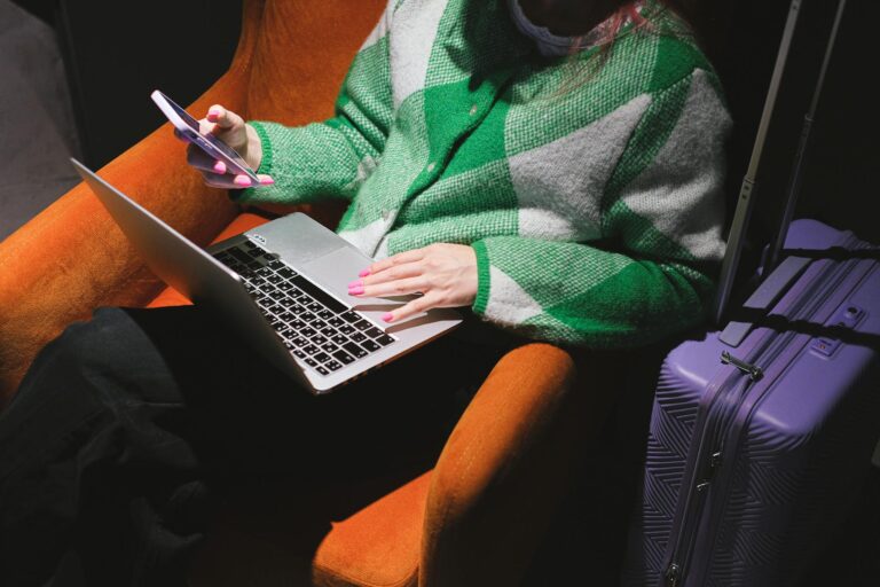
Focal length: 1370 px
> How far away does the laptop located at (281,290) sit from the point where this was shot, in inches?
around 57.7 in
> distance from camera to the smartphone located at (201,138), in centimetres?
around 141.8 cm
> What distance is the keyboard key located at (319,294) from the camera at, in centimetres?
around 146.1 cm
